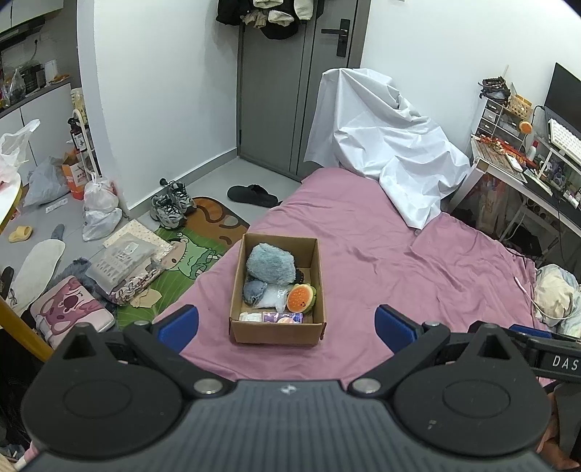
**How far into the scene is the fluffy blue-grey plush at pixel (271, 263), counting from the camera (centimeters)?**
That's 49.5cm.

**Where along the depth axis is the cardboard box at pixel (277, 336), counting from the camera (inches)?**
Its depth is about 17.0in.

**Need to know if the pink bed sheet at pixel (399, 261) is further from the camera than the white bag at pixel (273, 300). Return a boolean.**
True

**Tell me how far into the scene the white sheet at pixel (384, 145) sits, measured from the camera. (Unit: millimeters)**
Close to 942mm.

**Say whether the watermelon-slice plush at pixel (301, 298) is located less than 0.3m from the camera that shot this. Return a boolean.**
False

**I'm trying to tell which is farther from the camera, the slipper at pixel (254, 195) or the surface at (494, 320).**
The slipper at pixel (254, 195) is the farther one.

